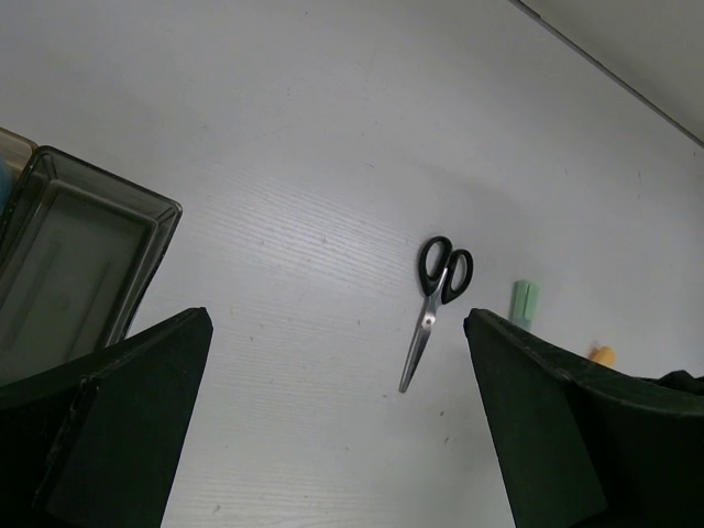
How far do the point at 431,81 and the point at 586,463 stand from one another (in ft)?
1.448

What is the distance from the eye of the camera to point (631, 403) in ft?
0.221

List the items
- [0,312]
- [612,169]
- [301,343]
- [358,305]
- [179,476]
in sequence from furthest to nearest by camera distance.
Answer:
[612,169] → [358,305] → [301,343] → [179,476] → [0,312]

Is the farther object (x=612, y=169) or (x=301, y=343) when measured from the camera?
(x=612, y=169)

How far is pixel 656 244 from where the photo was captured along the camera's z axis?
0.633 metres

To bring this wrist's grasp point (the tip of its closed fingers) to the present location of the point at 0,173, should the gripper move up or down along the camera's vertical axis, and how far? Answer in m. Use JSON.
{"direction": "up", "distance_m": 0.067}

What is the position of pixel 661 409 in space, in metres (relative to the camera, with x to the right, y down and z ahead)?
(0.043, 0.020, 0.060)

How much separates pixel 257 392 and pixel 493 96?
40.7cm

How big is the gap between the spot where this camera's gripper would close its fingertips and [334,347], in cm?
23.4

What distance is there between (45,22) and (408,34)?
31.3 cm

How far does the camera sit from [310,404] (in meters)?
0.363

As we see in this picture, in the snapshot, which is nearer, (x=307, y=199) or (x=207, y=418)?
(x=207, y=418)

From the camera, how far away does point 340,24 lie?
40.1 centimetres

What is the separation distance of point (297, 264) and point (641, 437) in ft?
1.048

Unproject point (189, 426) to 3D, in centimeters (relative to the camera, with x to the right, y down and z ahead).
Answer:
(-12.3, 11.6, 31.8)

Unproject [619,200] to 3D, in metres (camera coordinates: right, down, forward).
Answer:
(0.370, -0.097, 0.596)

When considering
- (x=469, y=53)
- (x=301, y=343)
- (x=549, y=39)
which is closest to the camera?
(x=301, y=343)

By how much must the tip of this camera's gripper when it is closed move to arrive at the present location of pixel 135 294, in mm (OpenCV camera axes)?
(-147, 1, 150)

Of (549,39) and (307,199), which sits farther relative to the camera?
(549,39)

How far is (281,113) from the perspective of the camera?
1.207ft

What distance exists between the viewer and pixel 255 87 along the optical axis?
359 millimetres

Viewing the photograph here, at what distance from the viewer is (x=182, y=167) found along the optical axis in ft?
1.073

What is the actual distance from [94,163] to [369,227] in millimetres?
224

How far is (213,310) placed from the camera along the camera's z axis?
33.1cm

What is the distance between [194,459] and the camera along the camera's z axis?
1.041 ft

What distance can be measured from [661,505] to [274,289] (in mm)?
314

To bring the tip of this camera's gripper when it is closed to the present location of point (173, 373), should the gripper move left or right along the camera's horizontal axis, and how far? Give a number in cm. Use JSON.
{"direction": "left", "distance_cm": 4.5}
